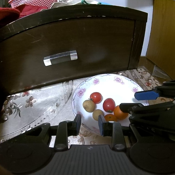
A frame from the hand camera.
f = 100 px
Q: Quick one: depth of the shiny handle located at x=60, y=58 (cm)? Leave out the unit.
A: 24.5
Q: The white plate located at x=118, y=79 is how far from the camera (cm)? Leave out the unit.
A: 27.9
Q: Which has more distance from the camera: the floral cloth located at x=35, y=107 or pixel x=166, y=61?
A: pixel x=166, y=61
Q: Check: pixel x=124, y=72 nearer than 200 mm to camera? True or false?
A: False
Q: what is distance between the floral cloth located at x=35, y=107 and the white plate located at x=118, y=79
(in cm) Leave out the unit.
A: 25.2
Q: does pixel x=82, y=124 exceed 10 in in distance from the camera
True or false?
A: False
